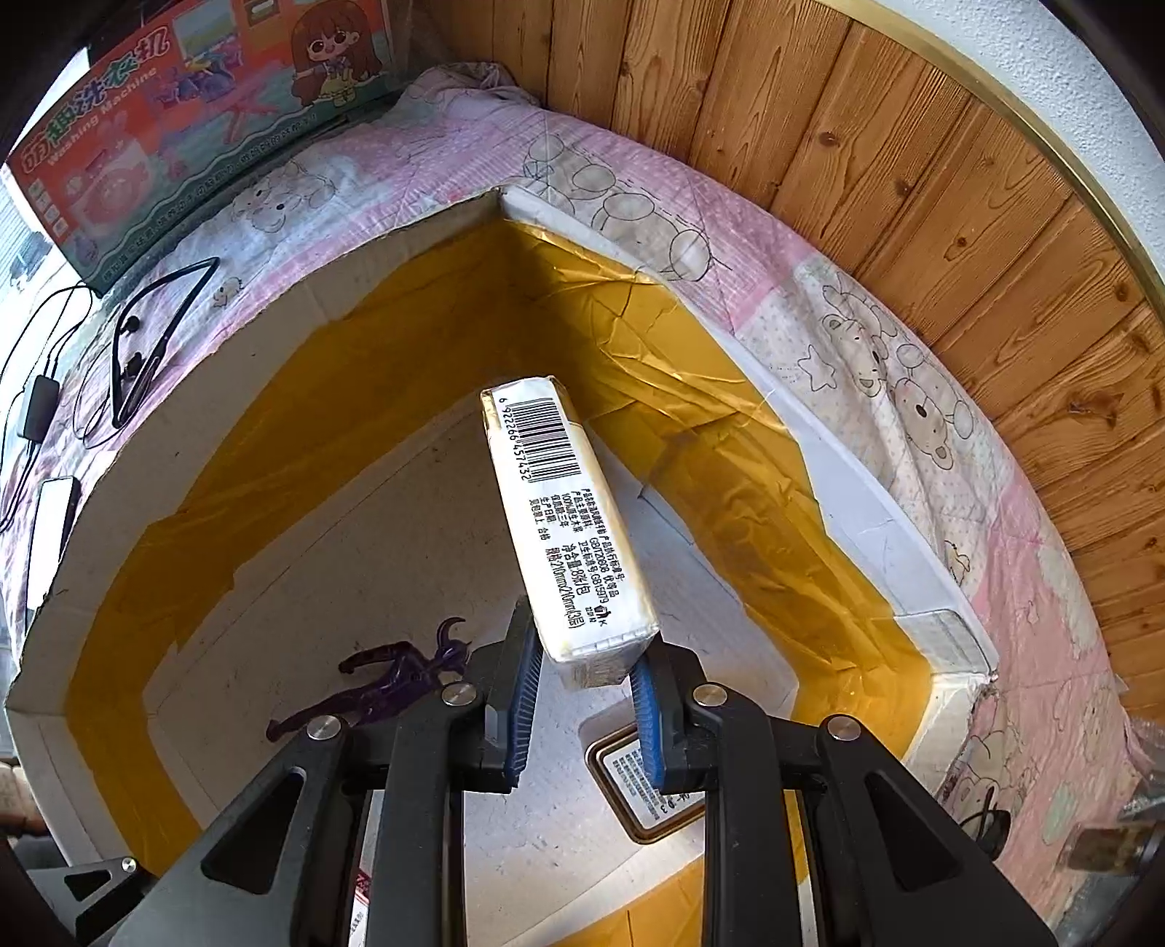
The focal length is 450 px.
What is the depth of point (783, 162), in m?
0.259
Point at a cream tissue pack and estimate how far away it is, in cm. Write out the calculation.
Pixel: (561, 518)
Endpoints: (514, 548), (619, 515)
Apparent span = √((619 - 514)² + (548 - 515)²) = 110 px
Real span ≈ 2.4 cm
Depth = focal length · real span / apparent span = 450 · 2.4 / 110 = 9.8 cm
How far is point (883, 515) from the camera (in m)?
0.097
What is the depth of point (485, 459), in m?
0.214
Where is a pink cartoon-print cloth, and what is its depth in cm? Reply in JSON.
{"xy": [874, 350], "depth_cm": 26.8}
